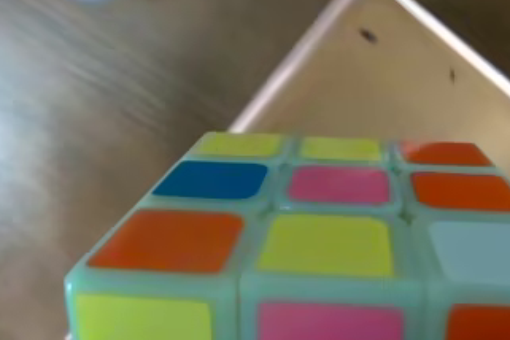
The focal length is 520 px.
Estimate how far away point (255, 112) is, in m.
0.288
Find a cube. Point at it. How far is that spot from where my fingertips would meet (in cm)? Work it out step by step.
Where the fingertips would meet: pixel (311, 319), depth ≈ 9.5 cm
Cube: pixel (329, 280), depth ≈ 5.5 cm
Forward = object depth - fingertip depth = 5.5 - 9.5 = -4.0 cm
Right of the fingertips ≈ 0.2 cm
Down from the fingertips ≈ -1.9 cm
Straight-line distance = √(forward² + right² + down²) = √((-4.0)² + 0.2² + (-1.9)²) = 4.4 cm
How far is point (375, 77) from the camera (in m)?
0.274
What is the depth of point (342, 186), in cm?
8.1
